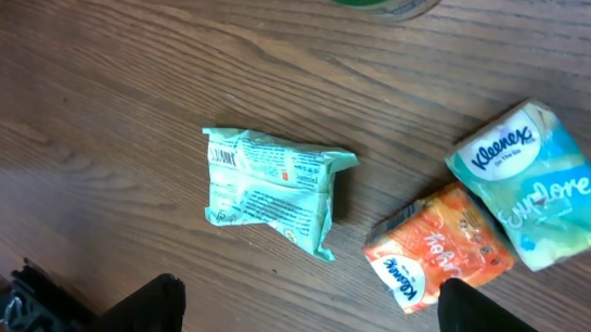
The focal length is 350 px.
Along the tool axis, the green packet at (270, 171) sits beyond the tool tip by 0.14 m.
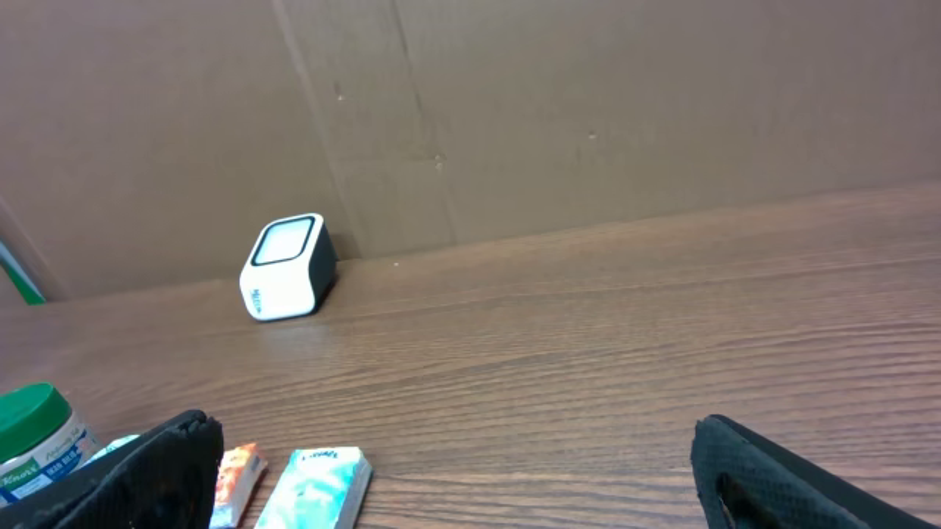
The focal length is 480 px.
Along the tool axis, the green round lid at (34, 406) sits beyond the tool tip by 0.17 m.
